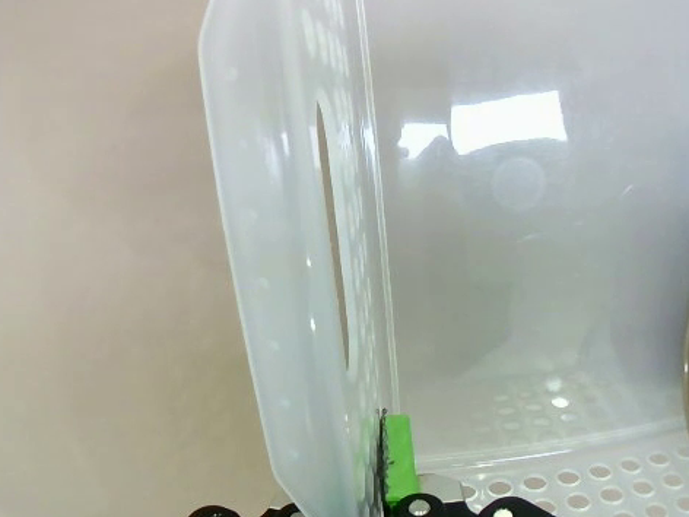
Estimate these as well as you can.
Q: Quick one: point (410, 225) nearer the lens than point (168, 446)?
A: Yes.
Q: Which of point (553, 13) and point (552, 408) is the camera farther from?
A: point (552, 408)
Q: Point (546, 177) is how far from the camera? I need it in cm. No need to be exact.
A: 15
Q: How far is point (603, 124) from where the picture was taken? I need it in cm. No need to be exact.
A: 14
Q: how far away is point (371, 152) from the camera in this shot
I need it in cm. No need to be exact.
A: 15
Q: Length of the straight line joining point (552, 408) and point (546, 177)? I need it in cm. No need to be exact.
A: 8
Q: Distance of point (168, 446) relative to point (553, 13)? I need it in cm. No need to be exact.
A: 22
